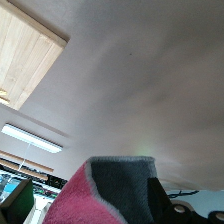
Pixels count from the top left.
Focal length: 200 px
Depth reading at the cloth located at [108, 199]? Answer in inches.
8.6
Taking the surface at [93, 16] as the closer one, how much farther is the surface at [116, 103]? Answer in inches.
6.8
Could you estimate how far the surface at [199, 14] is from the camera? Answer in inches.
9.4
Give me the range from the camera to the surface at [158, 147]. Answer in inches.
23.9
I'm wondering how far the surface at [93, 16] is from the cloth located at [108, 199]. Answer in inches.
9.5
Give me the depth of the surface at [206, 5]. Answer in inches.
9.0
Could you estimate how far the surface at [96, 114] is from the camera? Answer in inches.
20.1
I'd like the distance from the camera to the surface at [142, 26]. Answer in inches.
10.6
